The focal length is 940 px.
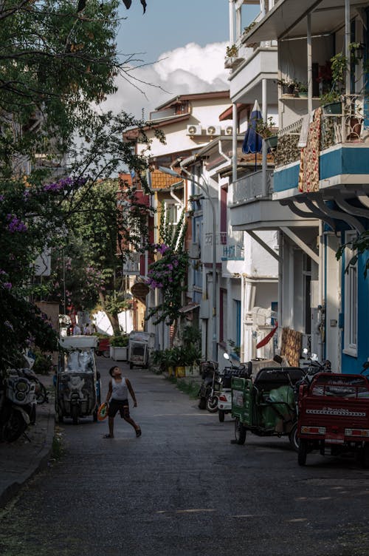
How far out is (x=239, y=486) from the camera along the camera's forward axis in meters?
11.9

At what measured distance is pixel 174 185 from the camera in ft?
161

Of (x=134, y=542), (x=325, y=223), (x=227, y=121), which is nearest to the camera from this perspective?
(x=134, y=542)

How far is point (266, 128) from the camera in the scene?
866 inches

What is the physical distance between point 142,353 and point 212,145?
17.7 m

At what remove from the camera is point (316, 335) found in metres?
20.6

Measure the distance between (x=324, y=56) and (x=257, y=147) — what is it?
4.25 meters

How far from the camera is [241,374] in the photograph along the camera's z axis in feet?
66.1

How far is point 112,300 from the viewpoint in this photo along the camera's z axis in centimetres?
6850

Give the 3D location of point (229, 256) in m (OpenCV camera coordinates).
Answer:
(1.68, -0.81, 34.97)

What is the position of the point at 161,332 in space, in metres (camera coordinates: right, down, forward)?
(-1.33, 3.21, 55.72)

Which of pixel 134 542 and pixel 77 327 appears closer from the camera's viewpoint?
pixel 134 542

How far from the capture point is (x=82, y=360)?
24.4 meters

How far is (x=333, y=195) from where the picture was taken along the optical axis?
16.2 metres

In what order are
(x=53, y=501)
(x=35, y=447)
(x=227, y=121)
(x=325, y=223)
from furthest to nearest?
(x=227, y=121), (x=325, y=223), (x=35, y=447), (x=53, y=501)

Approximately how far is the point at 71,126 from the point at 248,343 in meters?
13.8

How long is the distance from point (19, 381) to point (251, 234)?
10103mm

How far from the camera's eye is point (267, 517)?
31.6 feet

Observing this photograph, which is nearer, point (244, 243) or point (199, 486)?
point (199, 486)

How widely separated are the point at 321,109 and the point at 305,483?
6657mm

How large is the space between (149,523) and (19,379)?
25.2ft

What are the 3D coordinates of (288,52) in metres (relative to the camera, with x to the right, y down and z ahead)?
(2.28, -4.95, 20.75)

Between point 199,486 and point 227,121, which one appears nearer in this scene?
point 199,486
